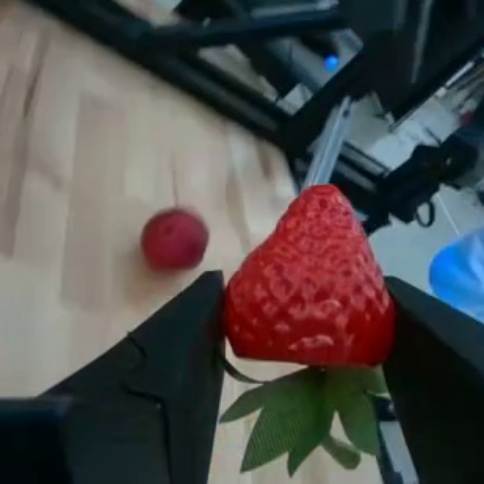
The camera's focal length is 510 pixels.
Q: Under the convention that brightness falls off with distance from the lens in a depth image, which object shows up more brightly, the red strawberry at (x=307, y=314) or the red cherry at (x=176, y=234)?
A: The red strawberry
Q: Placing cropped thumbnails of the red strawberry at (x=307, y=314) and the red cherry at (x=176, y=234) side by side in their original left-to-right order, which would be at the left end, the red strawberry at (x=307, y=314) or the red cherry at (x=176, y=234)?
A: The red cherry
Q: Splitting the picture with one vertical line so the red cherry at (x=176, y=234) and the red strawberry at (x=307, y=314) land on different sides, which side gets the red strawberry at (x=307, y=314): left or right?
A: Right
Q: Suppose the red cherry at (x=176, y=234) and the red strawberry at (x=307, y=314) were aligned directly in front of the lens, one behind the other. Which would be hidden, the red cherry at (x=176, y=234) or the red strawberry at (x=307, y=314)?
A: The red cherry
